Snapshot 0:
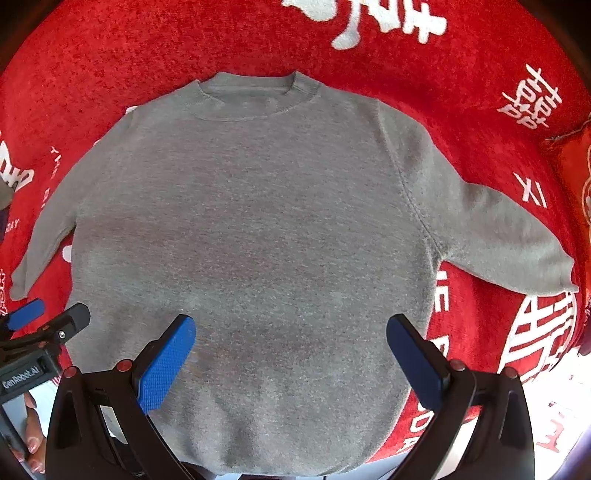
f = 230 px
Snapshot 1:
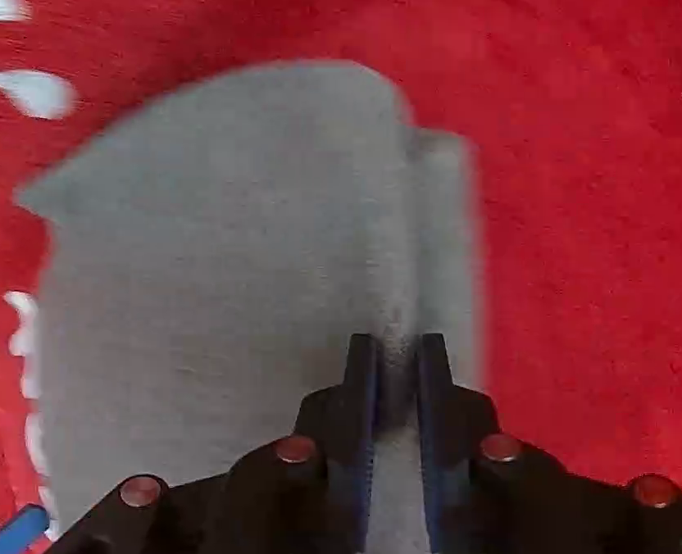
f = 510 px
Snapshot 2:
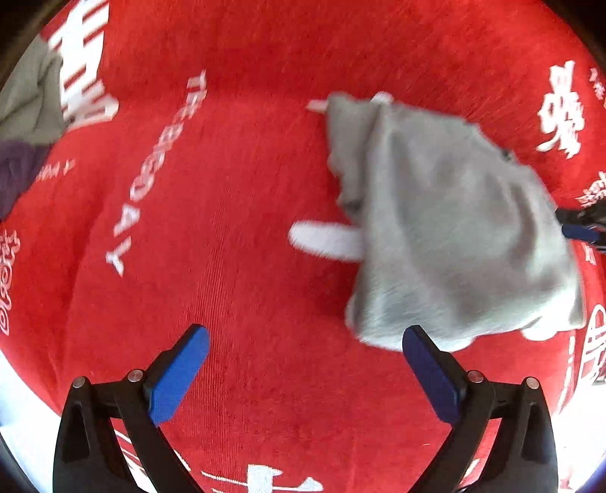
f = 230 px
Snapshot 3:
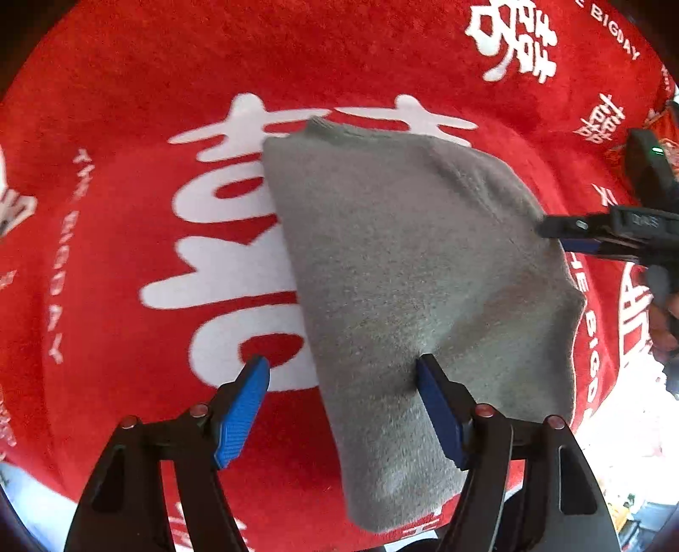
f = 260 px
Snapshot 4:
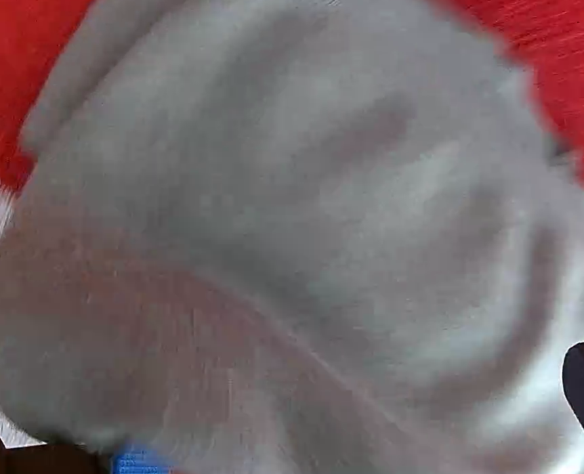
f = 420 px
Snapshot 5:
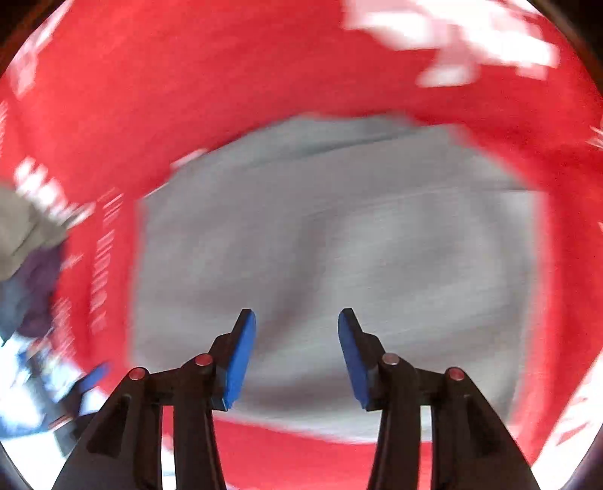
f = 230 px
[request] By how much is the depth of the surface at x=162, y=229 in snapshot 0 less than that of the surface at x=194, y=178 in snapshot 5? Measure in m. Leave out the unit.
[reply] 0.131
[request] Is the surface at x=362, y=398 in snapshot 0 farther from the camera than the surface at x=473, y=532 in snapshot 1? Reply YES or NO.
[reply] YES
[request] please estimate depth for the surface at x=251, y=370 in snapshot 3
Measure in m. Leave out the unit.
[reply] 0.103
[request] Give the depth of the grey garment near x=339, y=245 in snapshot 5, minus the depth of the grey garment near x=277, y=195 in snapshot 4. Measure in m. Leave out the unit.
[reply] 0.084
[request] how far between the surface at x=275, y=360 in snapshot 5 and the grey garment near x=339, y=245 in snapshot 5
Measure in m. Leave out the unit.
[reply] 0.139
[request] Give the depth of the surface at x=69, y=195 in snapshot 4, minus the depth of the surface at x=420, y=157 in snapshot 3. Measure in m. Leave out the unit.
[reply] -0.089
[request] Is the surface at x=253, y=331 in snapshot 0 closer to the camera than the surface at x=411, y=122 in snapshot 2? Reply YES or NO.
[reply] YES
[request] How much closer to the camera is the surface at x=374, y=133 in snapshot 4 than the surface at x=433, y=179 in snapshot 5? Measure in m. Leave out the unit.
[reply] 0.047
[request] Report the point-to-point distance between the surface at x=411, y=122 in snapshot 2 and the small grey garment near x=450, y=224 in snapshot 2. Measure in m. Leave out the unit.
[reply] 0.141
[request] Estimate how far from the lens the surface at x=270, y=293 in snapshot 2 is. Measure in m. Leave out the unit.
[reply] 0.158
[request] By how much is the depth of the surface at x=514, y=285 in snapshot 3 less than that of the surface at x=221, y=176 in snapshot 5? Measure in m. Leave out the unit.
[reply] 0.135
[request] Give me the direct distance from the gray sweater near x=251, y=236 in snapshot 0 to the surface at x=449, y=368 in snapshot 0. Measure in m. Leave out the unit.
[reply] 0.157
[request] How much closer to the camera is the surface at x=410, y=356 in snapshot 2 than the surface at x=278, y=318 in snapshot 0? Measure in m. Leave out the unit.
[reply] 0.077
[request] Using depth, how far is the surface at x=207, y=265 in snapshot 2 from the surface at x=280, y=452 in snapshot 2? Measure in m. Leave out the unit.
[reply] 0.147
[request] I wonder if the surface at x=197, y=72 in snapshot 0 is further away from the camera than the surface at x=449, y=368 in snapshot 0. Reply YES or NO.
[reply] YES
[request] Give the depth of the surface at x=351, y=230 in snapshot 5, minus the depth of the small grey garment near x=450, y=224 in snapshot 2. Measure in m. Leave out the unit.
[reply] 0.050
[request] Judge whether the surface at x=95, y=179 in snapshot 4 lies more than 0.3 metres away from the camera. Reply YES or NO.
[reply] NO
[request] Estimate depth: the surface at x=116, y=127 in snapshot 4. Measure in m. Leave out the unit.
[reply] 0.128
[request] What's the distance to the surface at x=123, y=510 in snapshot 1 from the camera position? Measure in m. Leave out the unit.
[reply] 0.072
